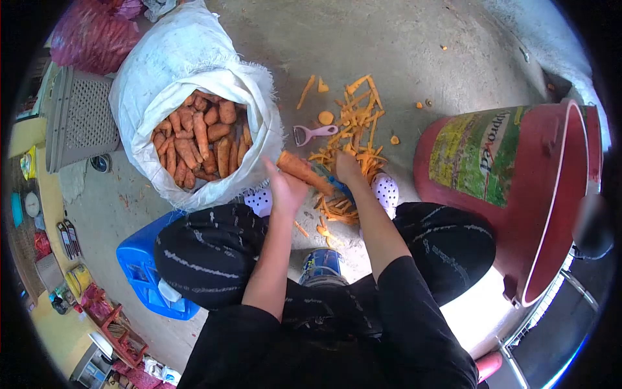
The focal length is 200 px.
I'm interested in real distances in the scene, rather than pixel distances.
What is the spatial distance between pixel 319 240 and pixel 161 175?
58.1 centimetres

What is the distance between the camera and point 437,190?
464mm

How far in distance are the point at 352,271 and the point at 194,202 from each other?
0.58 meters

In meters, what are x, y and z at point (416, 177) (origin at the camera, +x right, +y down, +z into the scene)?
(0.355, -0.062, 0.612)

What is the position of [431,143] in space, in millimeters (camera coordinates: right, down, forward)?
(376, -165, 535)

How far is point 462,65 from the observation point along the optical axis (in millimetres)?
500

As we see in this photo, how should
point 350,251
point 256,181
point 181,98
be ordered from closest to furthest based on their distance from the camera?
point 181,98 < point 256,181 < point 350,251

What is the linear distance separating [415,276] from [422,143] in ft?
1.58

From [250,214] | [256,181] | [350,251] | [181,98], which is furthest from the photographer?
[350,251]

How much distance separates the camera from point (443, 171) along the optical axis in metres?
0.42

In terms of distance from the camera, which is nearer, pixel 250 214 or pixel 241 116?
pixel 250 214

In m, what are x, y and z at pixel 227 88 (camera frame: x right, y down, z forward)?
(-0.206, -0.260, 0.405)

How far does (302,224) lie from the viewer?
69.0 cm

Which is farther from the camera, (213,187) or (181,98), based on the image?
(213,187)

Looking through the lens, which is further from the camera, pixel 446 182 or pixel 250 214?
pixel 250 214

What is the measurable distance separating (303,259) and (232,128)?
527mm

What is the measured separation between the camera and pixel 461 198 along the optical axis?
0.35 meters

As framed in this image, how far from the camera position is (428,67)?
1.702 feet

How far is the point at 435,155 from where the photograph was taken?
18.46 inches

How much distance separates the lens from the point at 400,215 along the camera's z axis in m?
0.49

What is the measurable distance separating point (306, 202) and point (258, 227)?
0.23m

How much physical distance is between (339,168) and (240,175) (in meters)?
0.26

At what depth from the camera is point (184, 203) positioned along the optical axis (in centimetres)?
51.8
